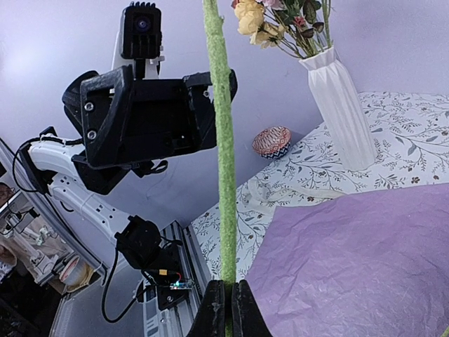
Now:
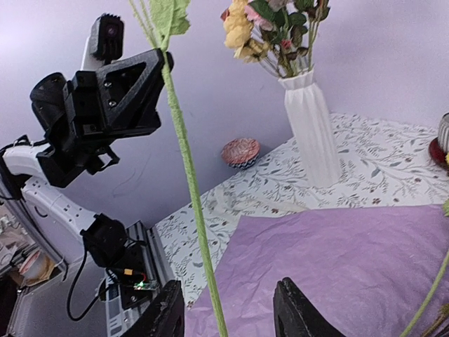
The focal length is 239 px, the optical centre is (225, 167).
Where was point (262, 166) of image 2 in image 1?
[295, 153]
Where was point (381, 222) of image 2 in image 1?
[422, 203]
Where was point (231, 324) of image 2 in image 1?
[267, 320]
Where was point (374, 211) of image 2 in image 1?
[414, 191]
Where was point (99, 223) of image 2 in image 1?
[135, 226]
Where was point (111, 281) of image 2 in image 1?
[148, 283]
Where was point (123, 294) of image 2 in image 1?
[160, 295]
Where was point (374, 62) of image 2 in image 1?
[397, 33]
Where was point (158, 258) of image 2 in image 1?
[194, 257]
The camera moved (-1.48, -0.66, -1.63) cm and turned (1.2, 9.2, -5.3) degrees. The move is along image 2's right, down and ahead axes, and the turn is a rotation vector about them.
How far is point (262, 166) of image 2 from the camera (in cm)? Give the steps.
In image 1: (295, 153)
Lens distortion: small
Without the rotation = (295, 153) rotated by (-1.2, -9.2, 5.3) degrees = (256, 163)
Parallax in x = 256 - 262 = -6 px, too small to triangulate
Estimated depth: about 67.2 cm
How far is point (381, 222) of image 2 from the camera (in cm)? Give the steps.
In image 1: (422, 203)
Lens distortion: too large to triangulate
Estimated depth: about 33.2 cm
